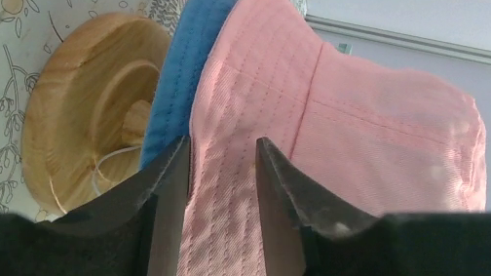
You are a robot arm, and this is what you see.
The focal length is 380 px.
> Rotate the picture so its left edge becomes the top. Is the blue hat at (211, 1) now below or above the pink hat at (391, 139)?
above
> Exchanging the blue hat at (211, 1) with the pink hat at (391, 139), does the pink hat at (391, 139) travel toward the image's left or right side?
left
